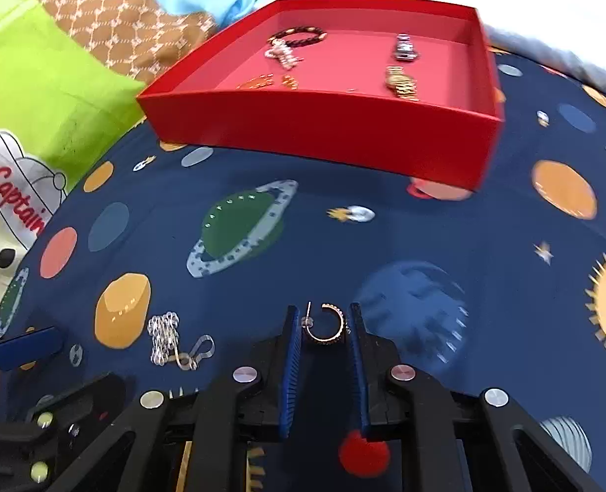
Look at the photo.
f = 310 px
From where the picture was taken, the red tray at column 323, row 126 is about 15.6 centimeters away.
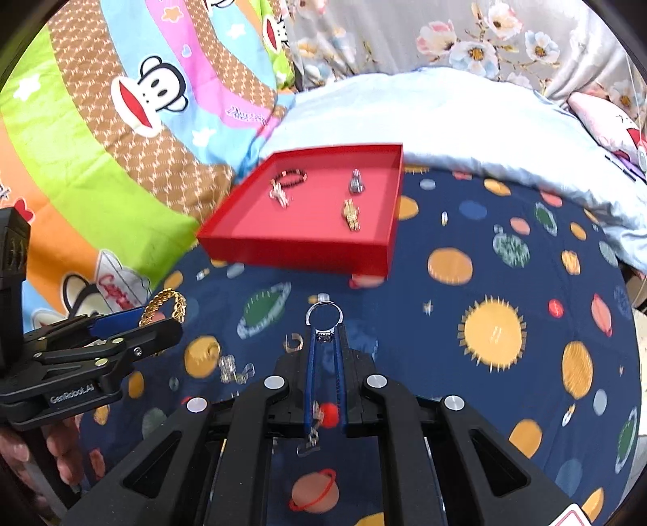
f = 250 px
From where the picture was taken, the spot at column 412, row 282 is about 24.1 centimeters away.
